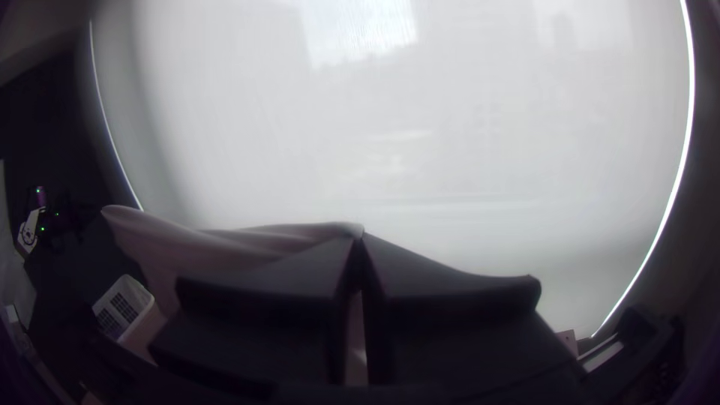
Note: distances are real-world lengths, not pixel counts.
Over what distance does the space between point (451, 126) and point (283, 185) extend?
34.2 centimetres

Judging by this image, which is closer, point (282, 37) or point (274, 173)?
point (282, 37)

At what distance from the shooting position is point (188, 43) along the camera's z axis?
415 millimetres

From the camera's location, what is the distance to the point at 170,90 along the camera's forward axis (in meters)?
0.468

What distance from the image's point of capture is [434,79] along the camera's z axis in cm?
37.8

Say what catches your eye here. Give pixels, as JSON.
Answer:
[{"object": "shirt", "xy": [202, 244]}]

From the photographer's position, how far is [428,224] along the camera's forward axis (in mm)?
483

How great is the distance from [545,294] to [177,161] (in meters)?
1.042

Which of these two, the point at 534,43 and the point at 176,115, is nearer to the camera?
the point at 534,43

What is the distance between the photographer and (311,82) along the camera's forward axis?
417mm

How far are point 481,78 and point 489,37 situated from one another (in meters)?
0.070

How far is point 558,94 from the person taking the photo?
12.99 inches

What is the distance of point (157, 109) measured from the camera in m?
0.495

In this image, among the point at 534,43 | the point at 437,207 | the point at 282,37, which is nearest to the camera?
the point at 534,43

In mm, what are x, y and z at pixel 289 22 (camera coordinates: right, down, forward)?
(-122, -257, 378)

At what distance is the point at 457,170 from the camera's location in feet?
1.402

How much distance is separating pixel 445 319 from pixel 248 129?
509 mm

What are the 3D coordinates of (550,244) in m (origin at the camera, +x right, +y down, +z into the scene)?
(0.420, 0.160, 0.439)
